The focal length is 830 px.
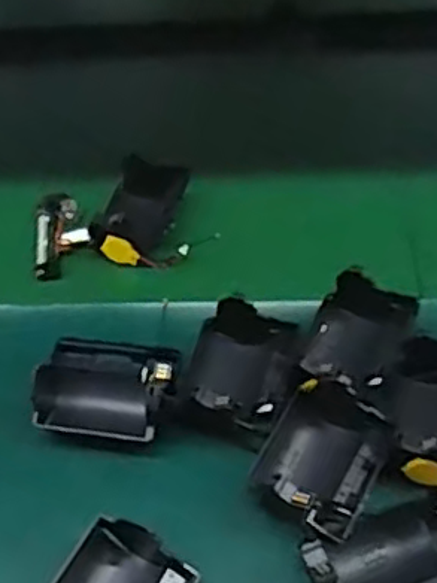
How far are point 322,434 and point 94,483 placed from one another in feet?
0.386

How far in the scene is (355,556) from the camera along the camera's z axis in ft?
1.250

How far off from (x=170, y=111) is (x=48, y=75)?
118mm

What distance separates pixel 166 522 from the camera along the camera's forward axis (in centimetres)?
39.2

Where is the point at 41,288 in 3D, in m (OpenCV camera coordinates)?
(-0.111, -0.001, 0.517)

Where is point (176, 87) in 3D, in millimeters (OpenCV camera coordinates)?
(-40, -189, 796)

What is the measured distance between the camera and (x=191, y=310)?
480mm

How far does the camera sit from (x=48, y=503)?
0.411m

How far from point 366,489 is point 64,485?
0.151 metres

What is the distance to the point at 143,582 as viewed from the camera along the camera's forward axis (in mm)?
373

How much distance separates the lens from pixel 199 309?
1.575 feet

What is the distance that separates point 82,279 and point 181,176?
9.3 cm

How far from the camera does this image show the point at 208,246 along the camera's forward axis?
1.728 feet

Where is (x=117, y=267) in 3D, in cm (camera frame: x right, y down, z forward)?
(-6.5, -1.5, 53.2)

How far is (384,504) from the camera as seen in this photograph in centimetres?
39.2

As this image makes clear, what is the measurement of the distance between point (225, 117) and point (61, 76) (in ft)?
0.522

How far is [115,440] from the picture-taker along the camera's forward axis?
421mm
